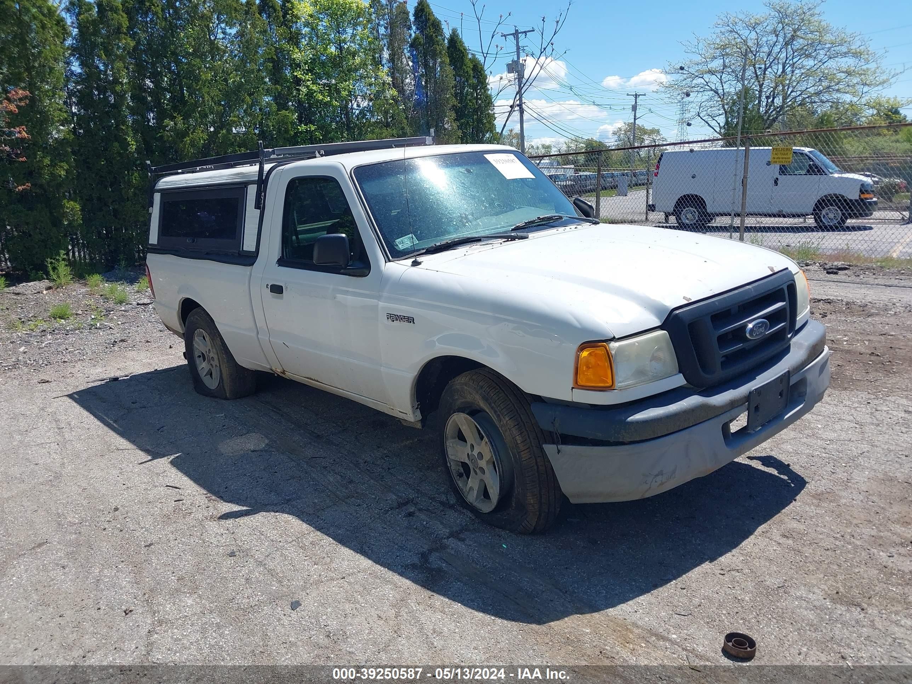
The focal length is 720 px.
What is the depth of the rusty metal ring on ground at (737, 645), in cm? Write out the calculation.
Edges: (722, 647), (756, 647)
Real size ≈ 13.5 cm
Apparent size = 756 − 722 = 34 px
Distance = focal length × real size / apparent size = 720 × 13.5 / 34 = 285.9 cm
